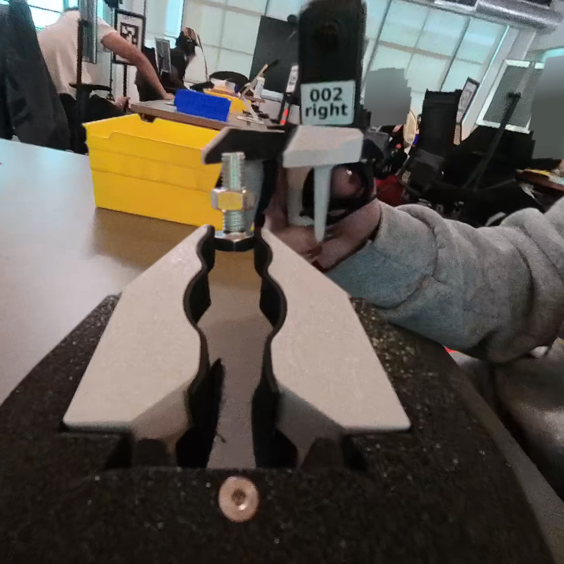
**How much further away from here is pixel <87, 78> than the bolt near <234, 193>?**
Roughly 145.0 cm.

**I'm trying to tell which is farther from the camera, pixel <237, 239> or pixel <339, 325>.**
Looks like pixel <237, 239>.

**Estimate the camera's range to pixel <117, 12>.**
Depth: 201.8 cm.

